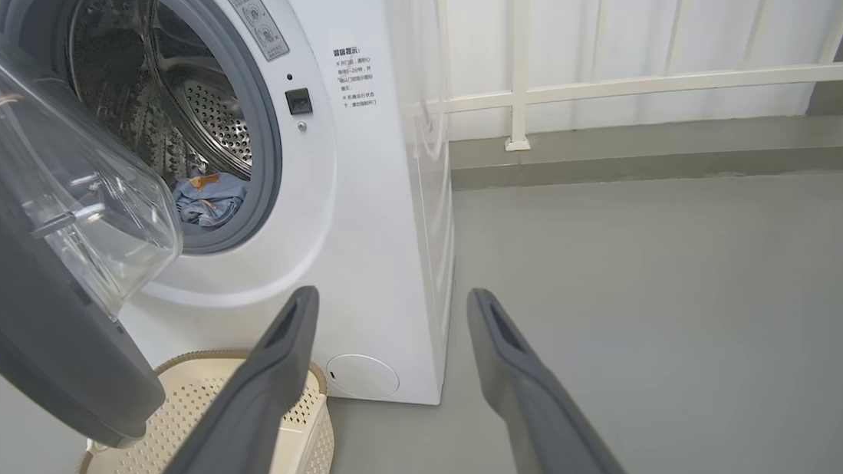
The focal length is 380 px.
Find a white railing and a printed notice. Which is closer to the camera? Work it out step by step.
White railing: pixel (720, 80), depth ≈ 91.7 cm
Printed notice: pixel (352, 63), depth ≈ 29.7 cm
Compare the depths: 29.7 < 91.7
Closer: printed notice
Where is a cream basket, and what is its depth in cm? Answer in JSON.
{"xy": [116, 472], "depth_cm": 45.3}
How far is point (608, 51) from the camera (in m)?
0.96
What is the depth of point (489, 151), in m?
1.09
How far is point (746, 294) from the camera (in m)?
0.60
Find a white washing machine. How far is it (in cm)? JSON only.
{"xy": [314, 28], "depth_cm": 28.8}
